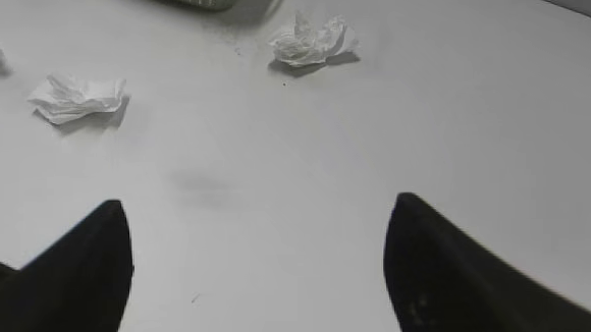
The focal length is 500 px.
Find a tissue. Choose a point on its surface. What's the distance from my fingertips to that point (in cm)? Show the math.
Where the fingertips would meet: at (262, 239), depth ≈ 12.1 cm
Tissue: at (64, 99), depth ≈ 40.3 cm
Forward = object depth − fingertip depth = 40.3 − 12.1 = 28.2 cm
Right of the fingertips ≈ -16.1 cm
Down from the fingertips ≈ -5.4 cm
Total distance = √(forward² + right² + down²) = √(28.2² + (-16.1)² + (-5.4)²) = 32.9 cm
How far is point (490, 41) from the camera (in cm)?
57.3
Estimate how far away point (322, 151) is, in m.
0.437
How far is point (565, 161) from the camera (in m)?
0.477
